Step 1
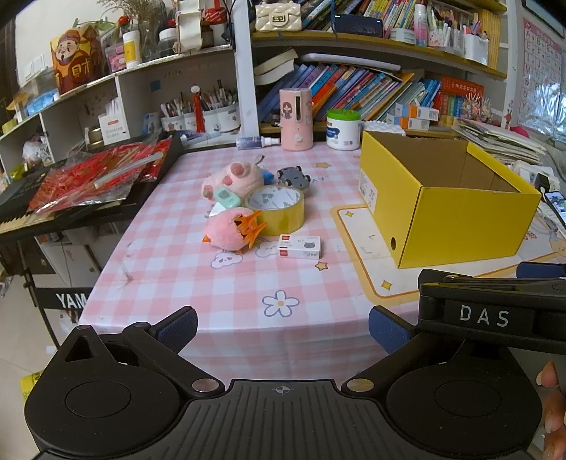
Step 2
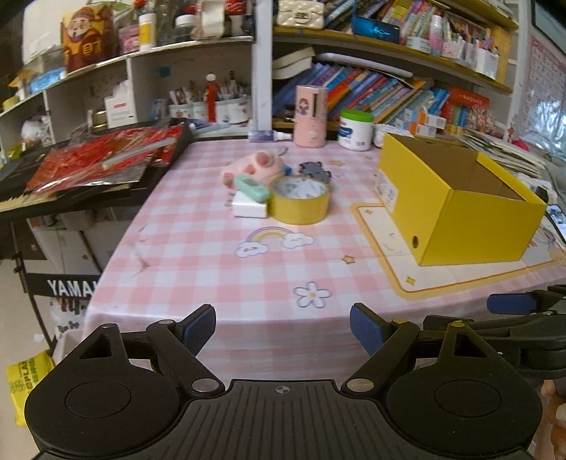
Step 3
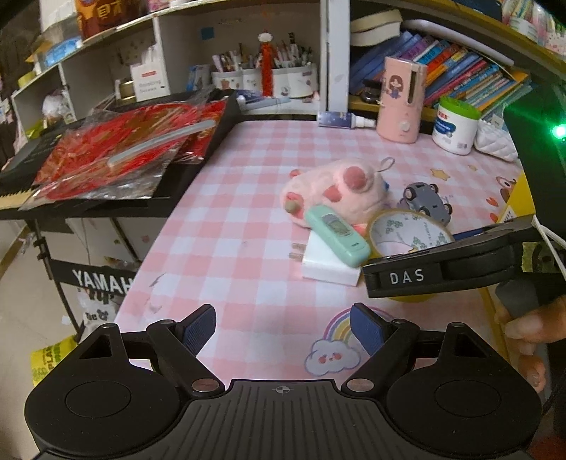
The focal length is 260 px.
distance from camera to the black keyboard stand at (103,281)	763 mm.
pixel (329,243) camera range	224 mm.
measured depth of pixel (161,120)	424 mm.
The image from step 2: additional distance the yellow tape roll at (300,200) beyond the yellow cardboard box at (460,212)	95 mm.
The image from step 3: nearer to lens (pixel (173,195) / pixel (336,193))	Pixel (336,193).
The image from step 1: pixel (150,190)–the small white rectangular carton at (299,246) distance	390 mm.
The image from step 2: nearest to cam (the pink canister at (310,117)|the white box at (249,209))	The white box.
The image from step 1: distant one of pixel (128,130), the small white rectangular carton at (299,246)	Pixel (128,130).
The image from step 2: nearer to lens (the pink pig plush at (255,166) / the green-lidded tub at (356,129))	The pink pig plush.
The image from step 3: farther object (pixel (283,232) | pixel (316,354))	Pixel (283,232).
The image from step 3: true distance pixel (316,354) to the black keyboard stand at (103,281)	871 mm.
